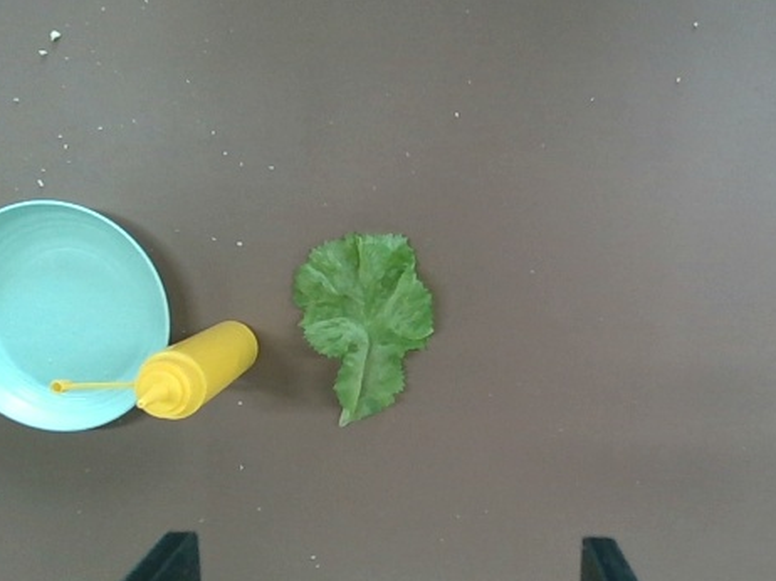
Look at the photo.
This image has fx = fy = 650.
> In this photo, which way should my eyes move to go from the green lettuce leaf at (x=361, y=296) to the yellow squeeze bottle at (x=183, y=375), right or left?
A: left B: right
A
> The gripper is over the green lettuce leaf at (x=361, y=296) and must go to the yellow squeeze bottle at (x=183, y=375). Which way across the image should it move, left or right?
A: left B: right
A
